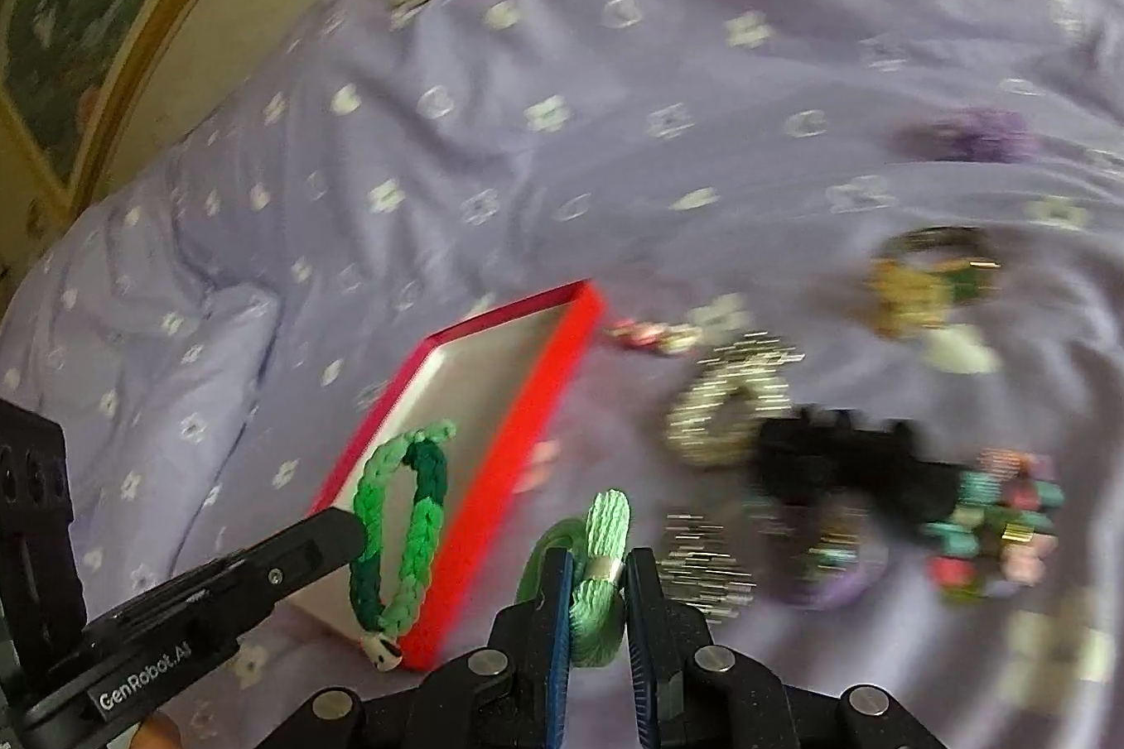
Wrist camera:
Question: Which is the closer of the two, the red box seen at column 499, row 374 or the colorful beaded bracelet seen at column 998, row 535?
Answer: The colorful beaded bracelet

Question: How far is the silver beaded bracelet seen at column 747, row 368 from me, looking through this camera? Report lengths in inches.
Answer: 9.9 inches

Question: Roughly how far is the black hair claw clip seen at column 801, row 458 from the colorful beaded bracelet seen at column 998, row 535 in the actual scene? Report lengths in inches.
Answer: 3.2 inches

